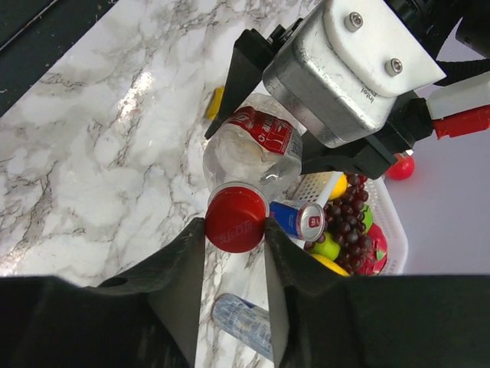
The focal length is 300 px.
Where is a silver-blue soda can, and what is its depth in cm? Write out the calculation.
Pixel: (239, 317)
Opposite edges: (238, 339), (259, 307)
Size in the image = sqrt((259 - 238)^2 + (339 - 307)^2) = 38 px
Real size: about 5.1 cm
Distance from the camera = focal length * real size / size in the image = 300 * 5.1 / 38 = 40.3 cm
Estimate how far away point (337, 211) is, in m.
0.539
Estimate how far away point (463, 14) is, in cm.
15.6
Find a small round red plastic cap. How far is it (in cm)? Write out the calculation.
Pixel: (237, 210)
Opposite edges: (230, 251), (240, 186)
Size in the image = sqrt((240 - 230)^2 + (251 - 186)^2) = 66 px
Real size: about 3.3 cm
Distance from the camera = focal length * real size / size in the image = 300 * 3.3 / 66 = 15.0 cm
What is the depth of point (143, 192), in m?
0.381
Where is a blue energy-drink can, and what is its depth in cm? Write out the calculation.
Pixel: (300, 218)
Opposite edges: (295, 238), (297, 201)
Size in the image = sqrt((297 - 295)^2 + (238 - 201)^2) = 37 px
Real size: about 4.8 cm
Distance from the camera = focal length * real size / size in the image = 300 * 4.8 / 37 = 38.9 cm
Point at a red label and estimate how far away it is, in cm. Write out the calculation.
Pixel: (271, 132)
Opposite edges: (231, 117), (289, 140)
Size in the image = sqrt((289 - 231)^2 + (140 - 117)^2) = 62 px
Real size: about 4.0 cm
Distance from the camera = focal length * real size / size in the image = 300 * 4.0 / 62 = 19.4 cm
